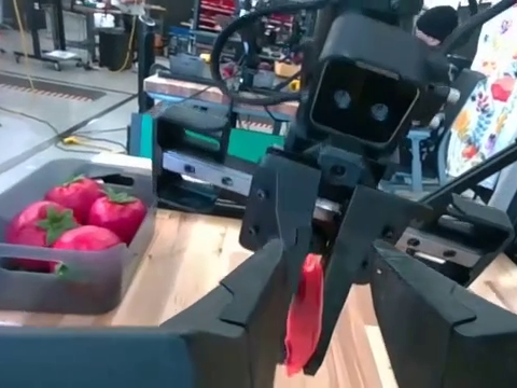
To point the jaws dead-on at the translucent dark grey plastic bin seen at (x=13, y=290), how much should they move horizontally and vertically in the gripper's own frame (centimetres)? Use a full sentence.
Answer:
In the gripper's own frame, pointing the fingers straight at the translucent dark grey plastic bin seen at (x=13, y=290) calls for a shift of 27.3 cm to the left and 13.3 cm down.
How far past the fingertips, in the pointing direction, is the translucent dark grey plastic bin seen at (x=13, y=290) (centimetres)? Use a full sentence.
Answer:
The approach-axis offset between the TCP and the translucent dark grey plastic bin seen at (x=13, y=290) is 17.0 cm.
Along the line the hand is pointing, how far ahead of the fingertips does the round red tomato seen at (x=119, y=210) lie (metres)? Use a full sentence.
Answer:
The remaining forward travel before the fingers are even with the round red tomato seen at (x=119, y=210) is 0.278 m.
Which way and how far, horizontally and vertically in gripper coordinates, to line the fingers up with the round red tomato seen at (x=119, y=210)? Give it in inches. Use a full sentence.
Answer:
To line the gripper up with the round red tomato seen at (x=119, y=210) in its own frame, it should move 8.7 in to the left and 3.9 in down.
